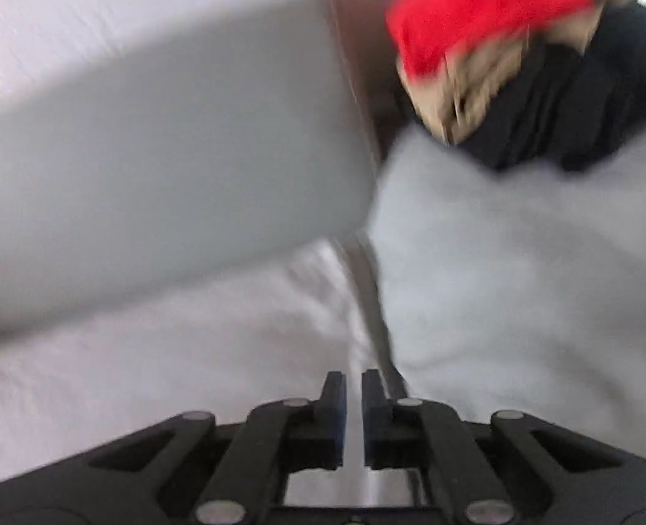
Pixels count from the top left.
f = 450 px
[request] Give me the range from the camera to the grey cushion at <595, 277>. I need it in centimeters.
[reply] Somewhere near 22cm.
[request] How far away does the spot at pixel <126, 212> sit from the point where this was shot (centimeters)?
[reply] Roughly 47cm from the viewpoint.
[request] please estimate depth for the spot at pixel <381, 453>
I need it in centimeters.
[reply] Close to 9cm.
[request] Looking at this photo, what's the depth of the spot at pixel <89, 124> (centimeters)?
[reply] It's about 46cm away.
[request] How much distance lies between the spot at pixel <126, 212> and the spot at pixel <89, 124>, point to point (centimeters)?
[reply] That's roughly 11cm.
